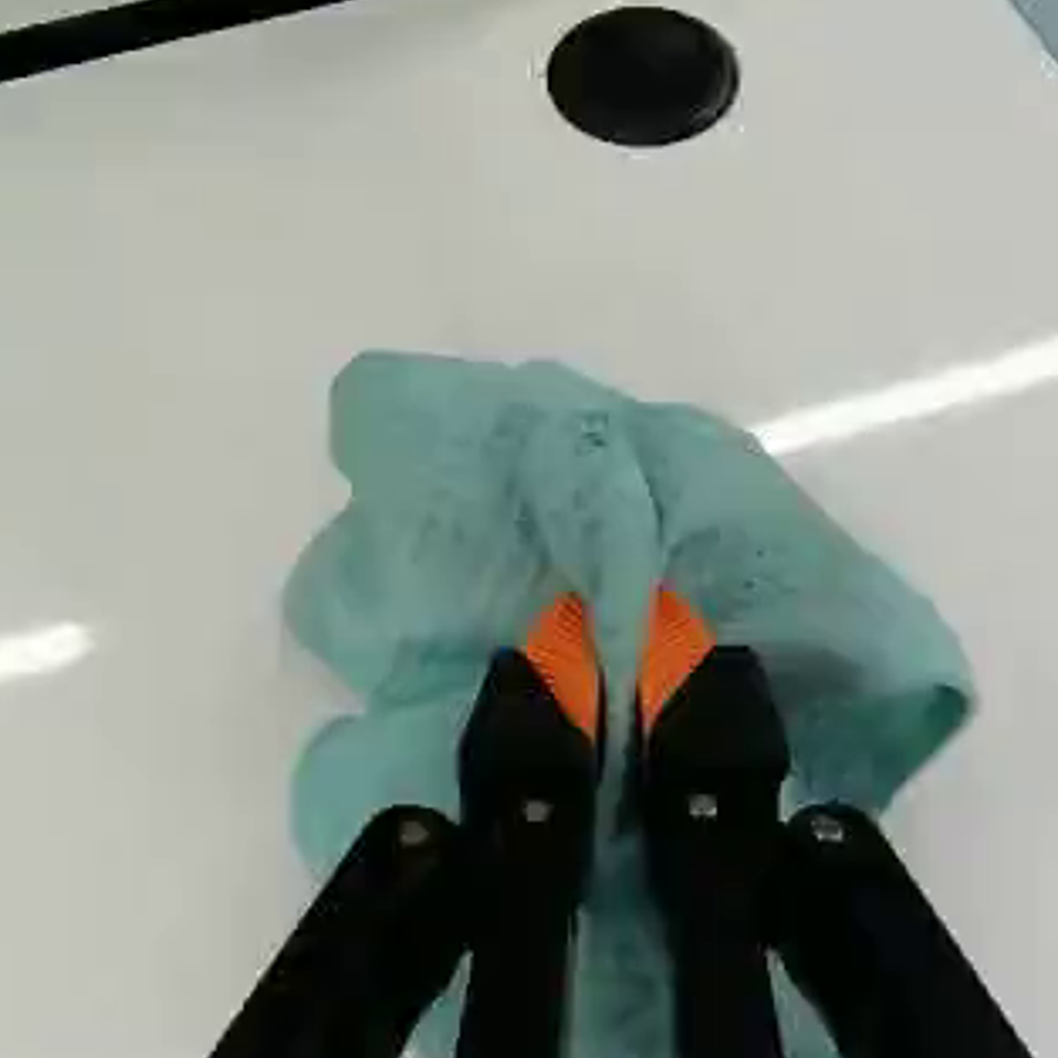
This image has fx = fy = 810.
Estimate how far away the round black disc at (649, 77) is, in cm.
37.4
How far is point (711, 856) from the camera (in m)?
0.119
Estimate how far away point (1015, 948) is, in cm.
23.1
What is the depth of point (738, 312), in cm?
32.2
